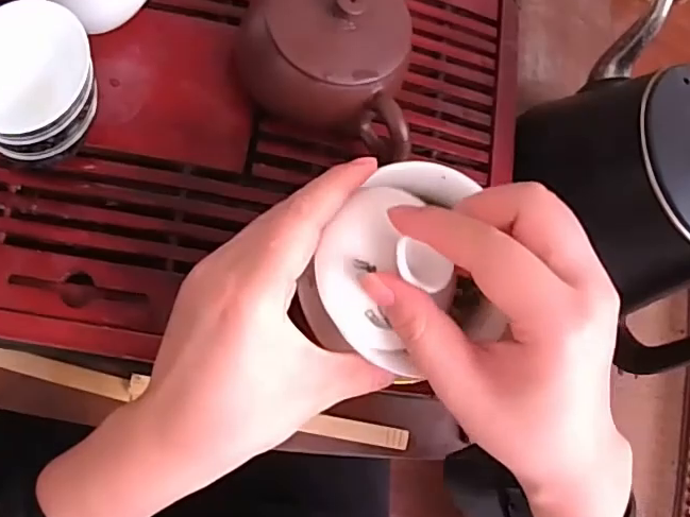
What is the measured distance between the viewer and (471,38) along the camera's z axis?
1.209ft

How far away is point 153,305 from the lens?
11.54 inches

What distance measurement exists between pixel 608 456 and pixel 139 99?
27.6 centimetres

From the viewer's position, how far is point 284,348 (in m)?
0.251

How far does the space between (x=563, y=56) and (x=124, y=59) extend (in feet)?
1.023

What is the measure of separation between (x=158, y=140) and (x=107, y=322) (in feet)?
0.301

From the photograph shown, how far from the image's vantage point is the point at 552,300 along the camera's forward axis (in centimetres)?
21.4

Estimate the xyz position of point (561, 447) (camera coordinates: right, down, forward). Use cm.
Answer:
(8.4, 7.3, 23.7)

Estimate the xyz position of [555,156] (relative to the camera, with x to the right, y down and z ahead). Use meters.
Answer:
(0.119, -0.060, 0.356)

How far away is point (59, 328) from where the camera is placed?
27.7 cm

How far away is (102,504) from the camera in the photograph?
0.810 ft

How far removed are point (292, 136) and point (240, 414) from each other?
0.476 ft

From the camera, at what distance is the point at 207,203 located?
1.022ft

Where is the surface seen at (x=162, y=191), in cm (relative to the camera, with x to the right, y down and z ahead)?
(-8.8, -3.3, 30.5)

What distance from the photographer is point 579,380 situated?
0.740ft

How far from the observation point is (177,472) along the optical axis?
25.3 cm
